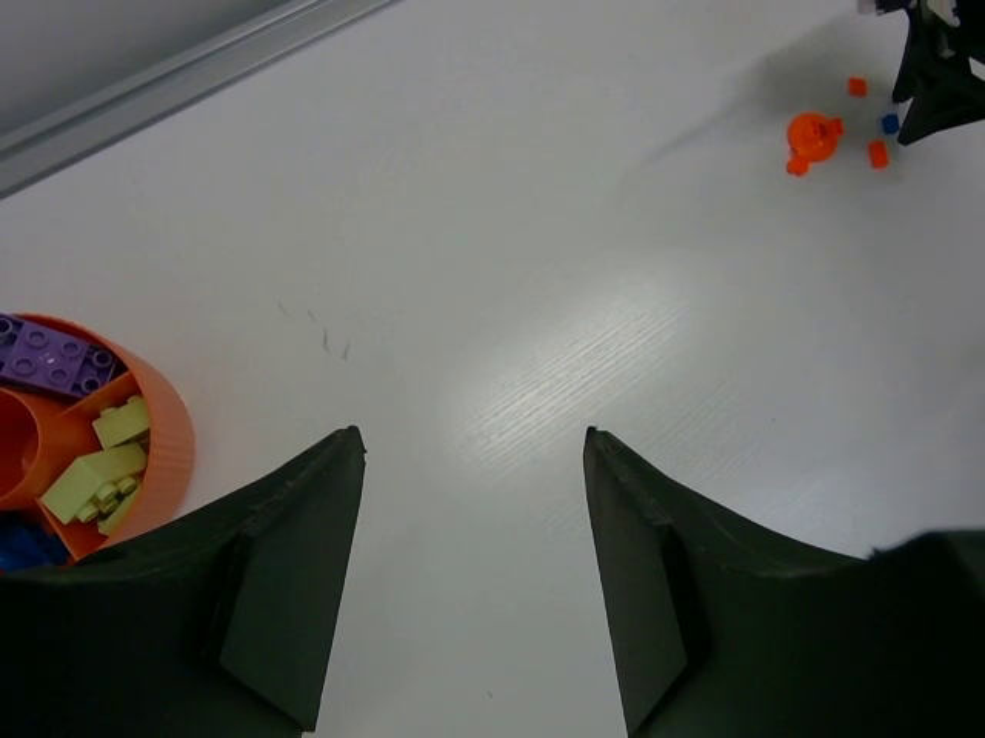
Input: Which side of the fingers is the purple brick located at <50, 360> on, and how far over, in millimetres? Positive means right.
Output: -236
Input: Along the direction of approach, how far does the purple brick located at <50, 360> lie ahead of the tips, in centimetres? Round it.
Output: 13
